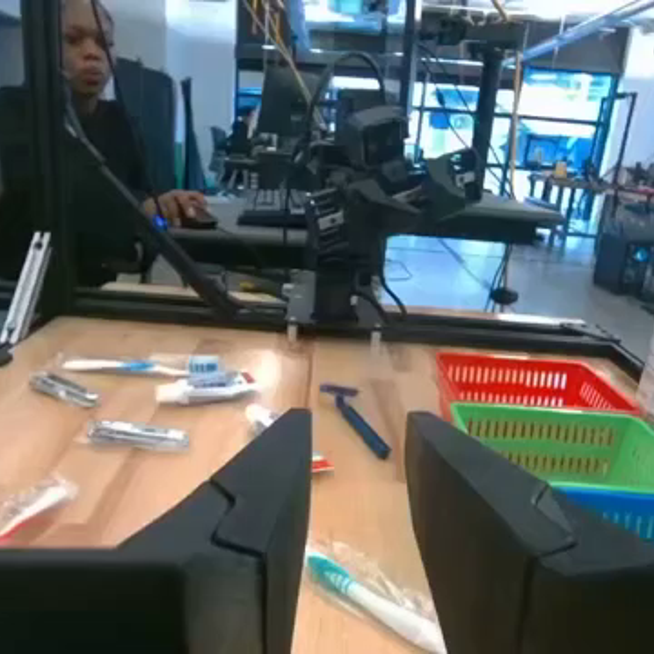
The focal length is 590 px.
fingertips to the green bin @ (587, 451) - 41.8 centimeters
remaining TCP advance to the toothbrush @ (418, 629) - 13.5 centimeters
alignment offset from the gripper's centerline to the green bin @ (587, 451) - right by 20.5 centimeters; down by 19.7 centimeters
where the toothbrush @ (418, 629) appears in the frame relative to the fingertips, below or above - below
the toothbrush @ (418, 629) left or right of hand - right
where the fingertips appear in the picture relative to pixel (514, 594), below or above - above
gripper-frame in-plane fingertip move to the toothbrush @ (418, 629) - right by 4.3 centimeters; down by 19.6 centimeters
